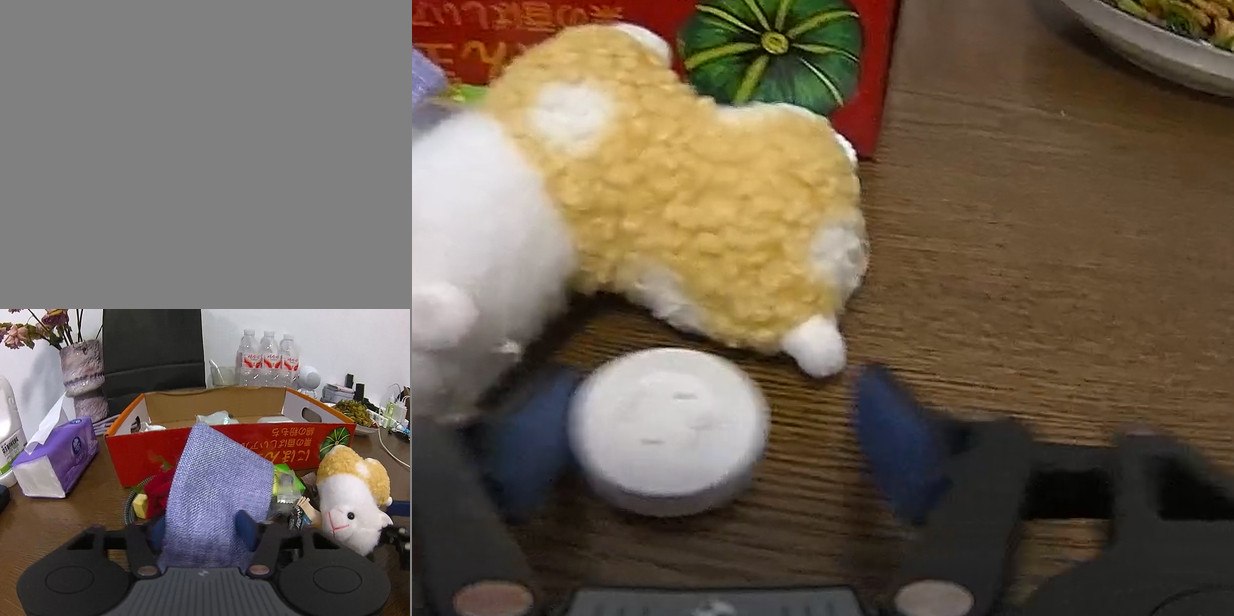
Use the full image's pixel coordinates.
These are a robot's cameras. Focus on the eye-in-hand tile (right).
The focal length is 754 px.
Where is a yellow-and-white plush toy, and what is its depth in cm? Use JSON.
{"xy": [614, 200], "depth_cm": 16.8}
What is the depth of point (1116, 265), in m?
0.210
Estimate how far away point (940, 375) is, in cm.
17.9
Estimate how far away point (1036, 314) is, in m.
0.195
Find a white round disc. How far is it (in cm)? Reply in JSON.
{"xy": [669, 432], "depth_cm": 12.3}
